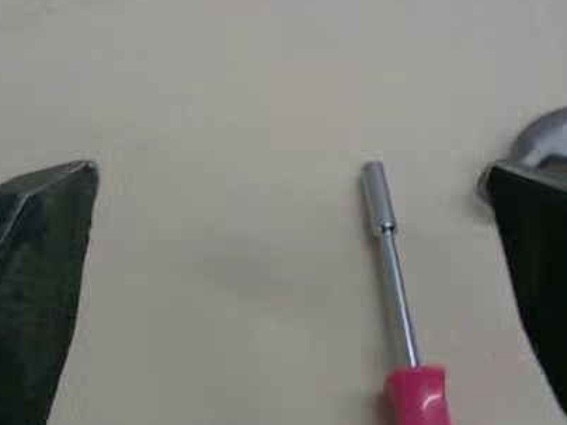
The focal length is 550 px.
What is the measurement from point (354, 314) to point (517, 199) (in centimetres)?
9.0

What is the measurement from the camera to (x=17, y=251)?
0.212 ft

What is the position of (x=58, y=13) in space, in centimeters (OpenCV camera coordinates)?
(-9.9, -8.8, 24.0)

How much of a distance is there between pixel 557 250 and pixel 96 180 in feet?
0.25

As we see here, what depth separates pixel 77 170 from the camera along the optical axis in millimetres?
90

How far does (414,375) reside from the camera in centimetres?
15.1

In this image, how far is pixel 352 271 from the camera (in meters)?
0.18

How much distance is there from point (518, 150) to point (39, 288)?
0.17 m

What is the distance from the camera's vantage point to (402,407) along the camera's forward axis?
0.15 m

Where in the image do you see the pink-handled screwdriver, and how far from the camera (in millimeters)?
[409,342], 158 millimeters

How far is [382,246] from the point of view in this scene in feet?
0.58

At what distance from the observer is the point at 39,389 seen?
6.9 centimetres

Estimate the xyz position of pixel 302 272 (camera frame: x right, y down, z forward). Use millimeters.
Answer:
(6, 19, 176)

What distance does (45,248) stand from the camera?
72 millimetres
